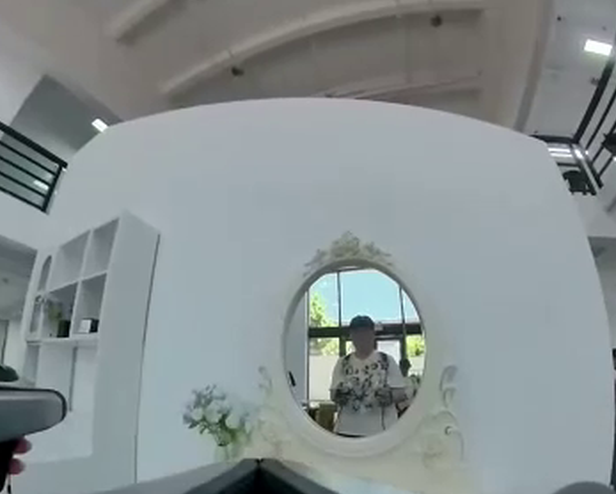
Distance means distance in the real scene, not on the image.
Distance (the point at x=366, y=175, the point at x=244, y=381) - 86.7 cm
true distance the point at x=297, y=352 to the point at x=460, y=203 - 75.6 cm
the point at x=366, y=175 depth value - 105.0 cm
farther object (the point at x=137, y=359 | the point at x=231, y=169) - the point at x=231, y=169
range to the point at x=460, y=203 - 92.2 cm
